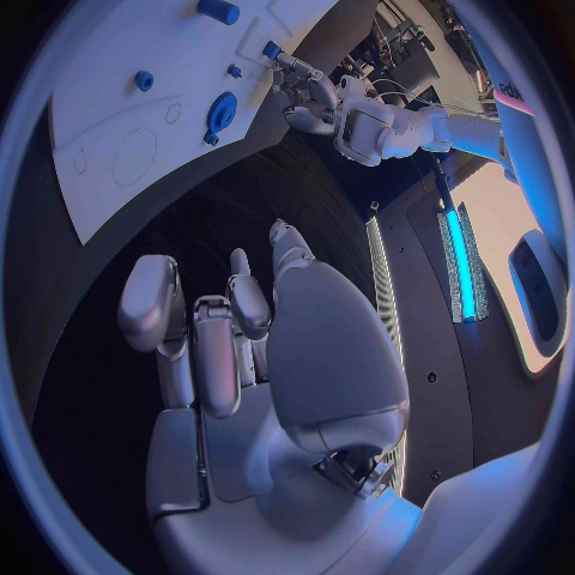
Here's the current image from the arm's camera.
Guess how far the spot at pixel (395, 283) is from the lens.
Depth: 155.1 centimetres.
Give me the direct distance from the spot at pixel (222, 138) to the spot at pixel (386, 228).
253.8 centimetres or so.
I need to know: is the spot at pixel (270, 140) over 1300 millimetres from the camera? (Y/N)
N.
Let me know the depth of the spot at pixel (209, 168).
I'd say 33.3 centimetres.
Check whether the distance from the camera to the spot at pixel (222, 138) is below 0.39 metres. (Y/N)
Y.
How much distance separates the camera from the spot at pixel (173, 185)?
Close to 24.3 centimetres.
